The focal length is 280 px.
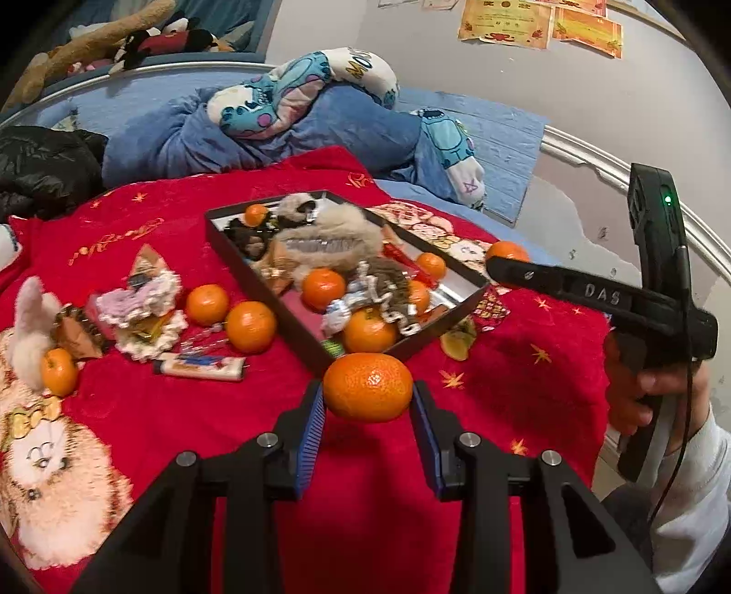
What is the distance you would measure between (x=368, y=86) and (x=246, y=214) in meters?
0.604

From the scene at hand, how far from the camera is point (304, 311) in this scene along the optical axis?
9.81 inches

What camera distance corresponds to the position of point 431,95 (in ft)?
2.708

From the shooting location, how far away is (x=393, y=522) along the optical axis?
12.7 cm

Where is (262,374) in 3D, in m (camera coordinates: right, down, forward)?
(-0.075, 0.044, 0.188)

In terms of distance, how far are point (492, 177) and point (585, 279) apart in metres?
0.863

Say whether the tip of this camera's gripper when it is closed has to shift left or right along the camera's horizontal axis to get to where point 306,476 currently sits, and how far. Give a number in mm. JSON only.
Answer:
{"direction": "left", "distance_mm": 18}

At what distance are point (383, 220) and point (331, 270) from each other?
0.165 meters

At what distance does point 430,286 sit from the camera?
26.3 cm

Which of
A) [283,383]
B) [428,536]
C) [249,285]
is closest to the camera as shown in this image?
[428,536]

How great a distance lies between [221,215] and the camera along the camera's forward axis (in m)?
0.338

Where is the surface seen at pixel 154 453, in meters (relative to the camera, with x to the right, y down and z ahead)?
(-0.135, 0.089, 0.123)

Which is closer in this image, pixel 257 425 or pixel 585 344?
pixel 257 425

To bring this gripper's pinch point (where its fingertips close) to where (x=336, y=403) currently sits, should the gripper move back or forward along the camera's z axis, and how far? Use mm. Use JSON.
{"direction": "back", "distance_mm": 27}

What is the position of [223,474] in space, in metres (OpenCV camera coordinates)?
(-0.041, 0.046, 0.063)

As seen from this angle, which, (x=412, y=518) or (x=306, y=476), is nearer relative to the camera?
(x=306, y=476)

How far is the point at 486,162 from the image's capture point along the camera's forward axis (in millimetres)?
785

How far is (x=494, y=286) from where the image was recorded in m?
0.355

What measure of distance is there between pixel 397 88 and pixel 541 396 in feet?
3.033

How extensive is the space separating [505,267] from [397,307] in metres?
0.084

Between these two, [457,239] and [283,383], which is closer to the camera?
[283,383]

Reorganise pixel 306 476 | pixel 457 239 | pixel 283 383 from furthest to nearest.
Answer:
pixel 457 239 > pixel 283 383 > pixel 306 476

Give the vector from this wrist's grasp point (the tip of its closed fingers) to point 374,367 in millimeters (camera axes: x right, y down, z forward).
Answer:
(3, -14, -24)

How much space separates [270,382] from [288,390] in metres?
0.014

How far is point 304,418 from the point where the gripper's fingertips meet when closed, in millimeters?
46

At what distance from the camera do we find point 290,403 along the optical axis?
0.175m

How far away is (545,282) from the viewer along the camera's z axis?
0.146 metres
